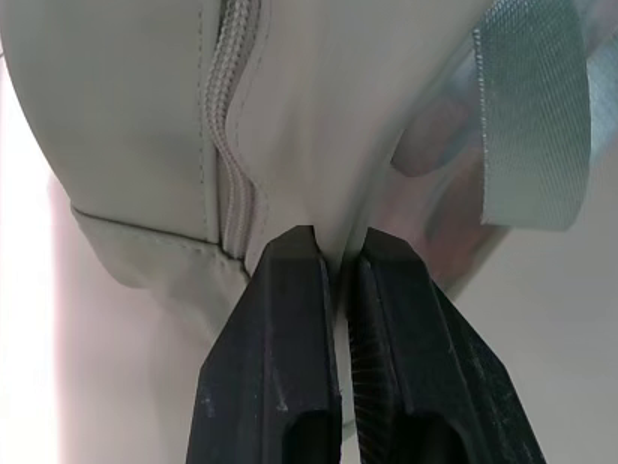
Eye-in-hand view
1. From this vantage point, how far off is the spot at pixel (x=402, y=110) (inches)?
roughly 3.0 in
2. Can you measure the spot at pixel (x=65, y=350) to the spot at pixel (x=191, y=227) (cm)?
roughly 11.6 cm
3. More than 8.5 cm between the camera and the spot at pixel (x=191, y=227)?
yes
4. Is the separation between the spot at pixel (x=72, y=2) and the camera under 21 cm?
yes
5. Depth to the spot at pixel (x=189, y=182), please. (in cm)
roughly 12.2 cm
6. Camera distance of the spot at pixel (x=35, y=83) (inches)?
roughly 4.6 in
